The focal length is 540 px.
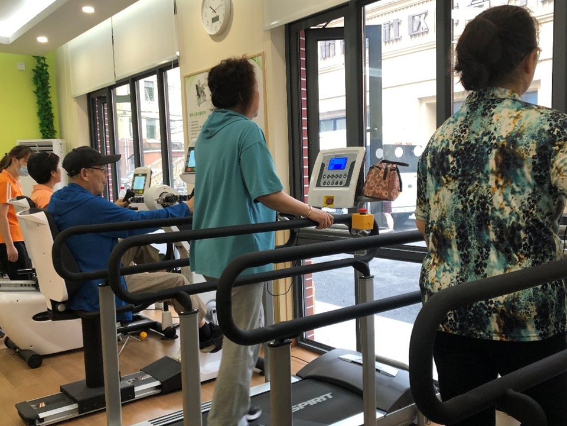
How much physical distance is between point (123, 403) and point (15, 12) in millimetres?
5226

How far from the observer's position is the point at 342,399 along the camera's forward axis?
2.74m

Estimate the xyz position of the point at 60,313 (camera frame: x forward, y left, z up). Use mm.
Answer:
(3010, 1246, -563)

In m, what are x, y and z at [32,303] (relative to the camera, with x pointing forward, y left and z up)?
(3.93, 1.83, -0.66)

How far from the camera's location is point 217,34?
4.46 metres

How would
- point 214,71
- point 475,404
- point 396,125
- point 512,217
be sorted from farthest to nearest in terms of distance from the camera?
point 396,125 → point 214,71 → point 512,217 → point 475,404

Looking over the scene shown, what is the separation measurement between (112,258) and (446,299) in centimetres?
139

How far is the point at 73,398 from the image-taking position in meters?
3.05

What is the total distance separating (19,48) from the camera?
7102 millimetres

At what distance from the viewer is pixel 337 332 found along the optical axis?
4.27m

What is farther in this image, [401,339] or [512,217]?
[401,339]

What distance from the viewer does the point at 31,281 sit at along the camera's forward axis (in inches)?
168

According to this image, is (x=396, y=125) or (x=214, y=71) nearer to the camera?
(x=214, y=71)

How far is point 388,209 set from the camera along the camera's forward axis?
3.65 metres

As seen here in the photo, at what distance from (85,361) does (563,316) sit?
270 centimetres

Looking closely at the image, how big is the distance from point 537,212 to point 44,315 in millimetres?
2863

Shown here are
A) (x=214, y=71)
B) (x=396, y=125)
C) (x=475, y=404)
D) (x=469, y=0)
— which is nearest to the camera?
(x=475, y=404)

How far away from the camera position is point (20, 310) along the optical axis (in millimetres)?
3890

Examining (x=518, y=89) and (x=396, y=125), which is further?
(x=396, y=125)

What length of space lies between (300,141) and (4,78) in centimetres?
540

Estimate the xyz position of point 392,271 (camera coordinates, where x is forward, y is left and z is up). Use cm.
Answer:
(388, -78, -42)

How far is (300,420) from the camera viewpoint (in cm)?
251

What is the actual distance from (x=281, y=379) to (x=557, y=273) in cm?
70
